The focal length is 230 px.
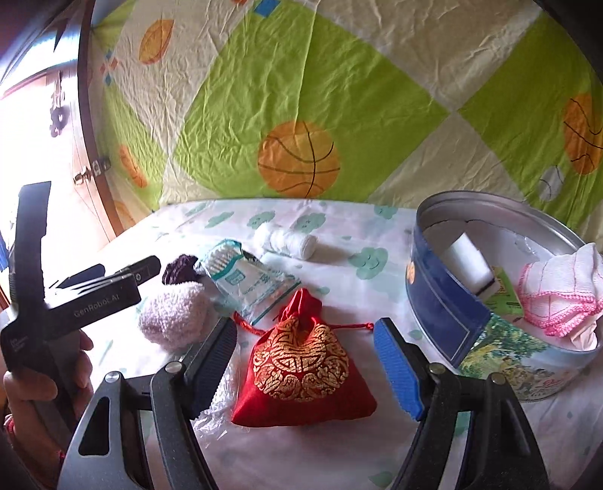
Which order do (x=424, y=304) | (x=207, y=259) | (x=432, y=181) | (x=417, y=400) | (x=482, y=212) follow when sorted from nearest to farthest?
(x=417, y=400)
(x=424, y=304)
(x=207, y=259)
(x=482, y=212)
(x=432, y=181)

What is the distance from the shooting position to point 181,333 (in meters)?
0.169

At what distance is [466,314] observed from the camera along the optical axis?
0.117m

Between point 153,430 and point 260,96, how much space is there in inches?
17.45

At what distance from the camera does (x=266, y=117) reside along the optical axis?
32.6 cm

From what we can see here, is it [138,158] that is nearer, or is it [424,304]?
[424,304]

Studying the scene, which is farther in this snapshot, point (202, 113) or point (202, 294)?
point (202, 113)

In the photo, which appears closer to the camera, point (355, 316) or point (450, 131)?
point (355, 316)

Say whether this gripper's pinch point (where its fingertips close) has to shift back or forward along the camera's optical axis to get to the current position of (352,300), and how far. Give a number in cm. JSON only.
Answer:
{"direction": "forward", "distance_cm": 8.7}

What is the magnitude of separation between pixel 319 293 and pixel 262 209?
261mm

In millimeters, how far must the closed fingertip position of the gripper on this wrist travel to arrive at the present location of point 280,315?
79

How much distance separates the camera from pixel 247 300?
0.664 ft

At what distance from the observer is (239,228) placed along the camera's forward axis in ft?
1.256

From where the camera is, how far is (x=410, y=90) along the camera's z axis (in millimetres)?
231

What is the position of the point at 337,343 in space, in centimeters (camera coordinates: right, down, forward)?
(2.3, 5.8, 15.2)

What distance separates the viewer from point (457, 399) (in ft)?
0.170

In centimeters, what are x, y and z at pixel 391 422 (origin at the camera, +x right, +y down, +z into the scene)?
(5.7, 10.7, 11.6)

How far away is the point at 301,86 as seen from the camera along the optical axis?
27.5cm

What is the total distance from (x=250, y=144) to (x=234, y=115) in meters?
0.063

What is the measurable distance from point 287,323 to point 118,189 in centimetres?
92.4

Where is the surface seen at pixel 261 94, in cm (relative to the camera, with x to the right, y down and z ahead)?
(-6.9, -26.7, 30.1)

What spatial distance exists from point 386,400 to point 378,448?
36 mm

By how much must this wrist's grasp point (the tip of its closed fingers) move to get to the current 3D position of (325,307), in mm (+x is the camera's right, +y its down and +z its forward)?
(19, 8, 87)

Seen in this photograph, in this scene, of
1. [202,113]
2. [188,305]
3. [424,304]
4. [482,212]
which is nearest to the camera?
[424,304]

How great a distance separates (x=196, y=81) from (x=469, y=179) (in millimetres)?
522

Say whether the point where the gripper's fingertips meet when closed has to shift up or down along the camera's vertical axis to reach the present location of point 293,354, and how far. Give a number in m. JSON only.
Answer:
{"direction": "down", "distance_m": 0.022}

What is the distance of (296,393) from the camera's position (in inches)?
4.54
